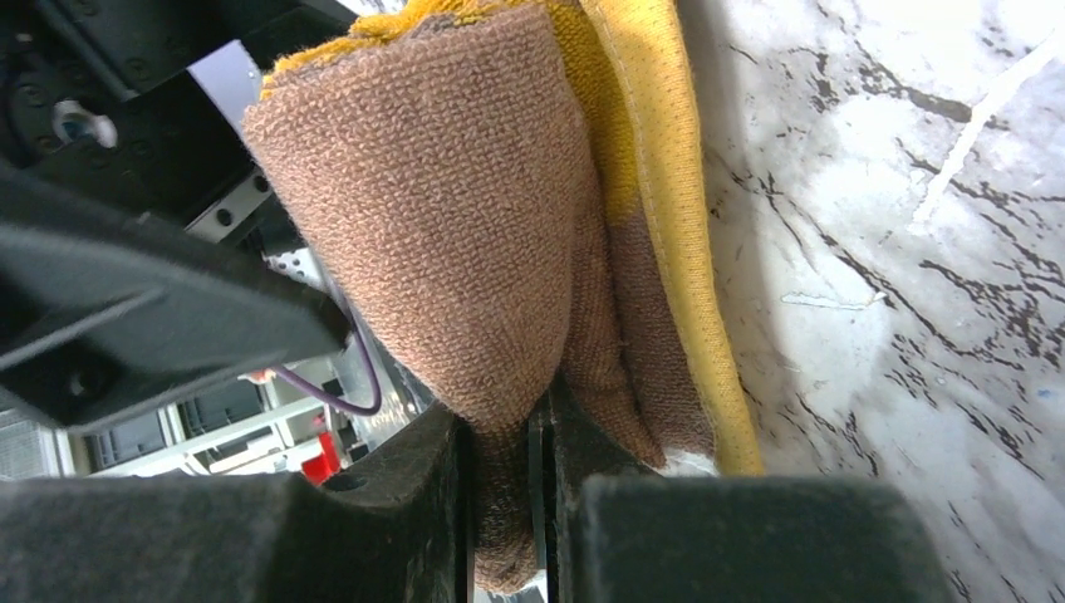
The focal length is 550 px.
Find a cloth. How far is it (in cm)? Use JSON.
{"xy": [448, 132], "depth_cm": 8.6}
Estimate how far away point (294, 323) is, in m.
0.104
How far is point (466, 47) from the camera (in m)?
0.083
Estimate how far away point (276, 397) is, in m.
2.011
